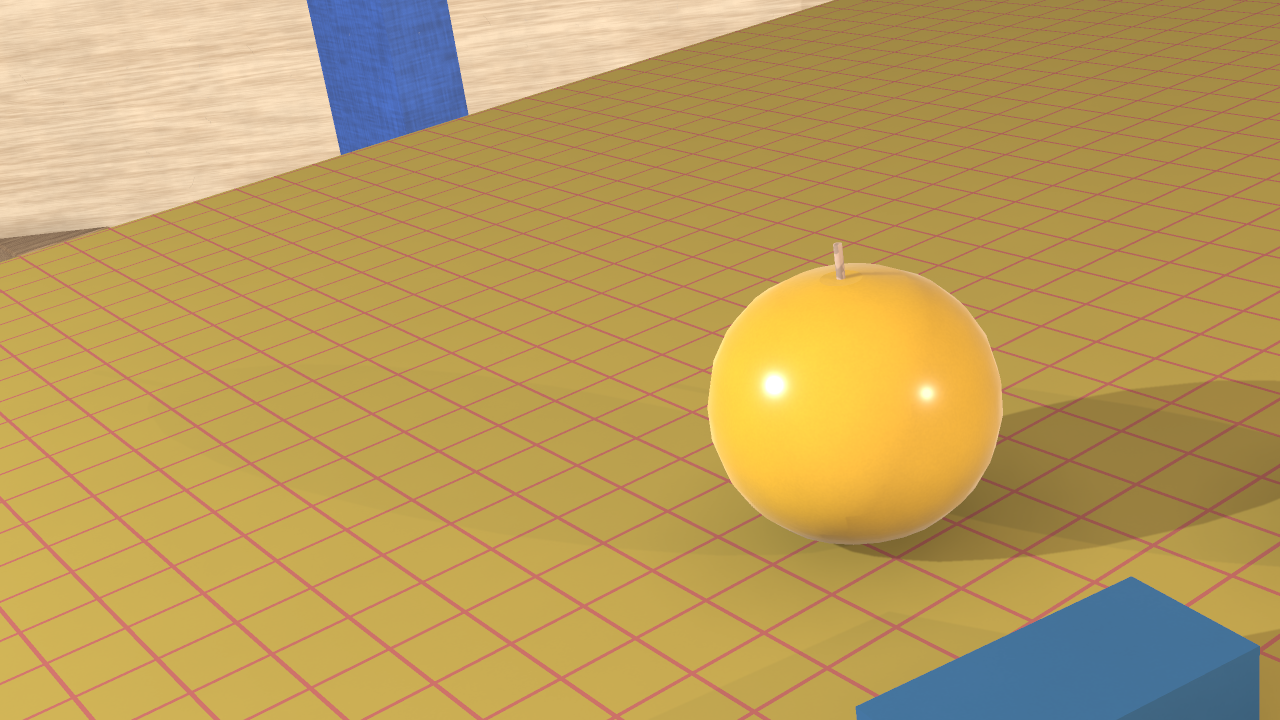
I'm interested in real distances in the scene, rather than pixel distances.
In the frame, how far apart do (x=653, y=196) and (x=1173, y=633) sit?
47.3 centimetres

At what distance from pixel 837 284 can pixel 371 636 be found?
166 mm

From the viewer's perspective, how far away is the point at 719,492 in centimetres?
51.9

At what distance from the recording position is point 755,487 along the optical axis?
457 millimetres

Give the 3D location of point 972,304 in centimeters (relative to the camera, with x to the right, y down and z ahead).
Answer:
(12.7, -2.1, 62.9)

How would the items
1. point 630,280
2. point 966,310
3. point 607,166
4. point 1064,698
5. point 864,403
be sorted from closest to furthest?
1. point 1064,698
2. point 864,403
3. point 966,310
4. point 630,280
5. point 607,166

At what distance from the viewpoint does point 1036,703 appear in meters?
0.359

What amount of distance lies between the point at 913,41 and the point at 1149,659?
0.713 m

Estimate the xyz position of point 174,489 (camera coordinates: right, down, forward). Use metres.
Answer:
(-0.164, 0.046, 0.579)

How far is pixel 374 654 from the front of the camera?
461 millimetres

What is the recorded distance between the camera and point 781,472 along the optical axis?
1.463ft

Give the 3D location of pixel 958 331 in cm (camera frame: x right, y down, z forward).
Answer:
(8.7, -0.8, 44.9)

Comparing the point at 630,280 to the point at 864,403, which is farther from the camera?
the point at 630,280

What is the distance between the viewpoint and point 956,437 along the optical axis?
1.449 feet

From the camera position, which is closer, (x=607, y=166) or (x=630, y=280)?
(x=630, y=280)

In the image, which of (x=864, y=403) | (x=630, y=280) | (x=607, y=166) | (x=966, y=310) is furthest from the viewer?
(x=607, y=166)

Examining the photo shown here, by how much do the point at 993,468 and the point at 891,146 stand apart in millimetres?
353

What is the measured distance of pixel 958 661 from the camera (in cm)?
37.8

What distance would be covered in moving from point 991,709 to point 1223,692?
0.053 m

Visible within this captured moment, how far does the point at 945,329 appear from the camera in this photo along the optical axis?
44.7 centimetres

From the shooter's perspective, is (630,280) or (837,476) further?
(630,280)

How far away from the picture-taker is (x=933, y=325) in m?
0.445

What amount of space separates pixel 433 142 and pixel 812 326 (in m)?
0.563
